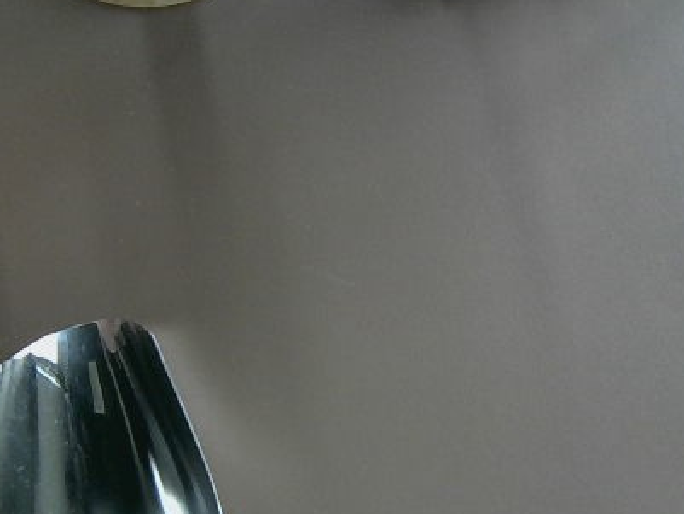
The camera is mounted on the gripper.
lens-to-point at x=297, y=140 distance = 36.7 centimeters
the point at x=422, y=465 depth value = 35.2 centimeters
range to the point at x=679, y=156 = 36.1 centimeters
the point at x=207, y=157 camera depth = 36.8 centimeters
